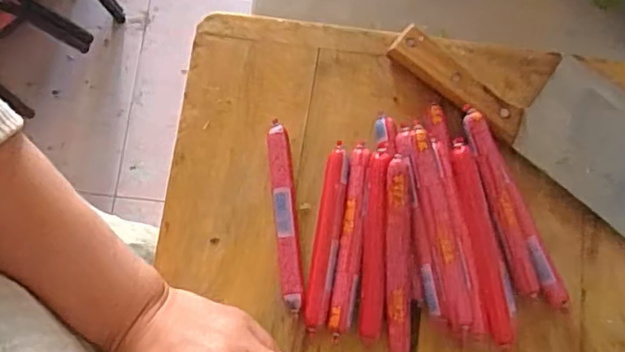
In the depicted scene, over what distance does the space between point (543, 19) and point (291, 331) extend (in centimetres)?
35.4

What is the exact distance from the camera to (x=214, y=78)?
0.45 m

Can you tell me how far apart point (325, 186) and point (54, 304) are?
19.9 cm

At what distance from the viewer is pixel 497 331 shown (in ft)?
1.31

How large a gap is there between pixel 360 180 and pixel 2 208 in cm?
23.2

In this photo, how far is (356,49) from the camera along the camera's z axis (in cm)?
45.8

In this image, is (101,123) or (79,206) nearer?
(79,206)

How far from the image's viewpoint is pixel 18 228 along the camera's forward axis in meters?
0.34

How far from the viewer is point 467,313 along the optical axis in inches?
15.38

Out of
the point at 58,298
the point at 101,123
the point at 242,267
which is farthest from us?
the point at 101,123

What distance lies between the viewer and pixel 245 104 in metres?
0.45

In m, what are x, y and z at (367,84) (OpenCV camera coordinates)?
(0.043, -0.071, 0.458)

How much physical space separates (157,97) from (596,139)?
1.10m

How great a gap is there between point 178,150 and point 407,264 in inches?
7.37

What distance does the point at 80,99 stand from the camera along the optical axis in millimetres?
1349

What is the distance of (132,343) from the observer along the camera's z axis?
35.8 centimetres

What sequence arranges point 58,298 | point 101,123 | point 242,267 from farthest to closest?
point 101,123 > point 242,267 > point 58,298

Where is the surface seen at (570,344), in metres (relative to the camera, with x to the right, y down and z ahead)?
(0.186, 0.121, 0.424)

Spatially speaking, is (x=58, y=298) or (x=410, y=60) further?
(x=410, y=60)

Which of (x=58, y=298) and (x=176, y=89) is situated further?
(x=176, y=89)

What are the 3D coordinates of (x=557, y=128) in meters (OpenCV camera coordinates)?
(0.186, -0.036, 0.446)

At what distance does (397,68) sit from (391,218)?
0.410 ft

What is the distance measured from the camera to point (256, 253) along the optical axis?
1.405 feet
